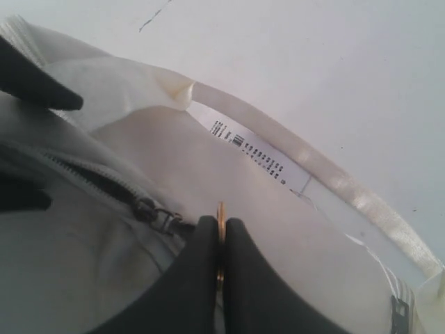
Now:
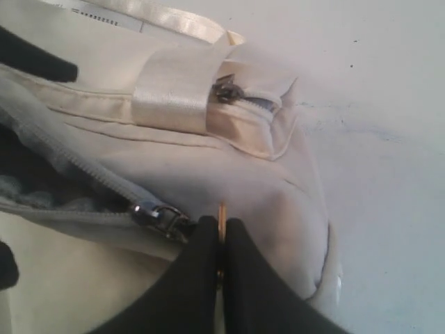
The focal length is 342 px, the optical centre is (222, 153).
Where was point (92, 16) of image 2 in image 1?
[256, 151]
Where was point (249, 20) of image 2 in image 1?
[440, 223]
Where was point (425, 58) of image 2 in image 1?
out of view
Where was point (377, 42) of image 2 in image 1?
out of view
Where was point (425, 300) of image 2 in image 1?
out of view
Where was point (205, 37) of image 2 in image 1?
[382, 223]
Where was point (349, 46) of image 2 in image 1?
out of view
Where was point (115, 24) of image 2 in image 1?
[279, 168]
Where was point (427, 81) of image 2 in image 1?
out of view
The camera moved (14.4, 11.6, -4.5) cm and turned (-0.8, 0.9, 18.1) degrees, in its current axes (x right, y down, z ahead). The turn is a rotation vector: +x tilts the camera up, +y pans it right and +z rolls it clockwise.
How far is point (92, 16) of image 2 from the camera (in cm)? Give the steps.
In image 1: (256, 151)
Lens distortion: small
With the camera's turn undone = (256, 151) rotated by (0.8, -0.9, -18.1) degrees = (248, 137)
Disparity in x = 248 − 92 = 156 px
Pixels from centre = 248 − 222 = 26 px
Depth = (focal length × move right − pixels from centre × move ahead) / disparity = (342 × 14.4 − 26 × (-4.5)) / 156 = (4924.8 − (-117)) / 156 = 5041.8 / 156 = 32.3 cm
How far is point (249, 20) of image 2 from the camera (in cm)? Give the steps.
In image 1: (440, 223)
Lens distortion: small
With the camera's turn undone = (440, 223) rotated by (0.8, -0.9, -18.1) degrees = (442, 148)
Disparity in x = 442 − 249 = 193 px
Pixels from centre = 442 − 222 = 220 px
Depth = (focal length × move right − pixels from centre × move ahead) / disparity = (342 × 14.4 − 220 × (-4.5)) / 193 = (4924.8 − (-990)) / 193 = 5914.8 / 193 = 30.6 cm
